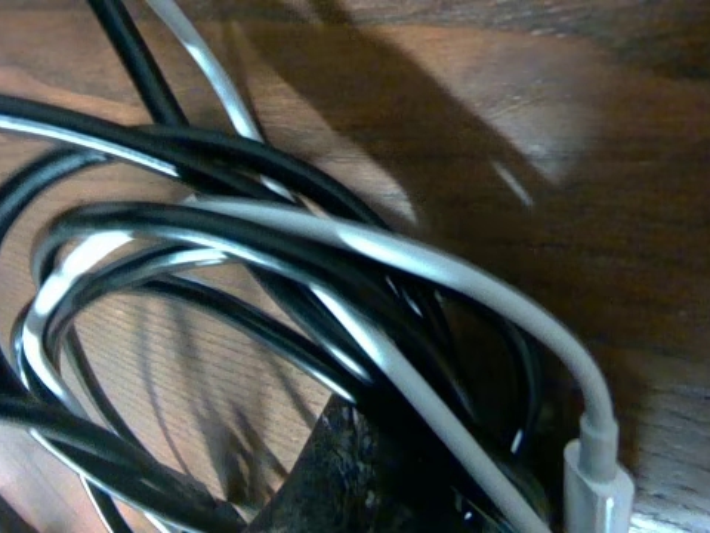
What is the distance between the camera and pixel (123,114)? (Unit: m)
0.107
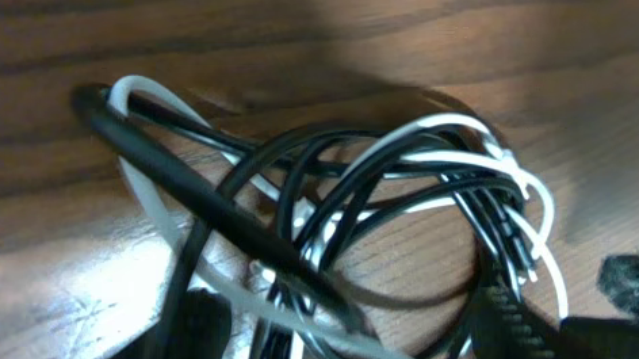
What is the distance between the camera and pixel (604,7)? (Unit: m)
0.164
